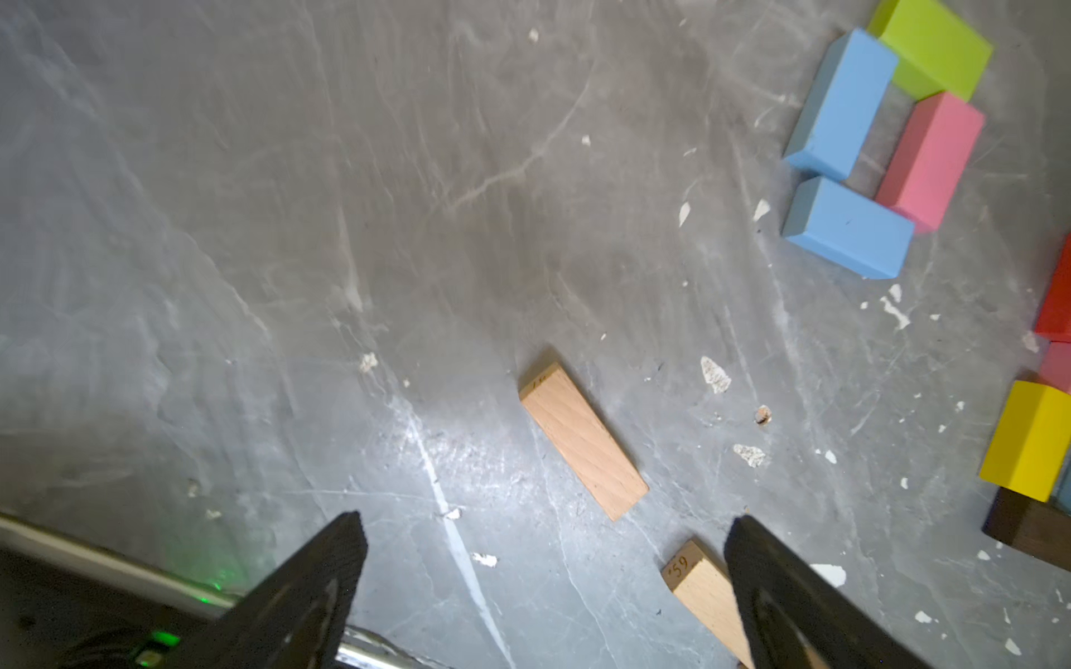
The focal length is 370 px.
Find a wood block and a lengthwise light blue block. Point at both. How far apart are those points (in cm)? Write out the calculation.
Wood block: at (552, 398), depth ≈ 17.5 cm
Lengthwise light blue block: at (857, 68), depth ≈ 18.4 cm
Difference across the image ≈ 21.3 cm
Depth difference = 18.4 − 17.5 = 0.9 cm
Total distance = √(difference across the image² + depth difference²) = √(21.3² + 0.9²) = 21.3 cm
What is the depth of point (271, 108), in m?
0.162
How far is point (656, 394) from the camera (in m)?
0.199
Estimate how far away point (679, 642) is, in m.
0.212
